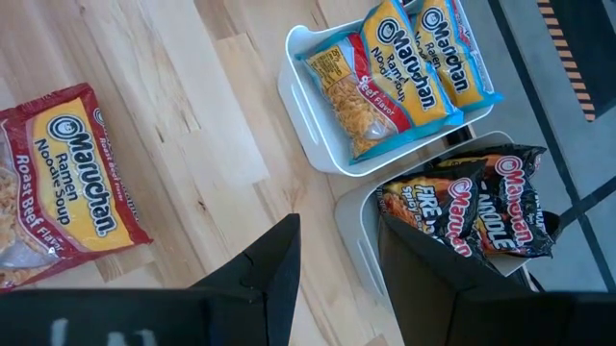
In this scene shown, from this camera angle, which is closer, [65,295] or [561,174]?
[65,295]

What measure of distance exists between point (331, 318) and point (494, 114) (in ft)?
5.04

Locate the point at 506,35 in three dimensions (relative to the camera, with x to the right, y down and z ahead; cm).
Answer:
(100.1, -72.4, 157.8)

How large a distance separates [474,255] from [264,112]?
25.4 cm

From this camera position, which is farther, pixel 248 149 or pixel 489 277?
pixel 248 149

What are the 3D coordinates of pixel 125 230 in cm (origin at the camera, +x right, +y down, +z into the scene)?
(-15.1, 4.4, 24.9)

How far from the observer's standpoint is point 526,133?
1.57m

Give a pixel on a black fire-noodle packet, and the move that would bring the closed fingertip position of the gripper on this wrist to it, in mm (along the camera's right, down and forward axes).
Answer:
(481,206), offset (165, 13, 211)

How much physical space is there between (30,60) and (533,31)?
82.49 inches

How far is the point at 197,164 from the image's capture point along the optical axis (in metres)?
0.30

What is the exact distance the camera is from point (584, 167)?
1.69 m

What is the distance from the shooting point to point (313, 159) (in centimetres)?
32.0

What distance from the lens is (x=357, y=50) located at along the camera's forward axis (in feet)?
0.98

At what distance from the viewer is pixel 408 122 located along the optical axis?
0.31 m

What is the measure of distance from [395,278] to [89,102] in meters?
0.28

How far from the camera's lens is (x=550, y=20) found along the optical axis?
1684 mm

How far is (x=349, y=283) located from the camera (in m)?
0.35

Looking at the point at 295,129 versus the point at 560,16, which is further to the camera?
the point at 560,16
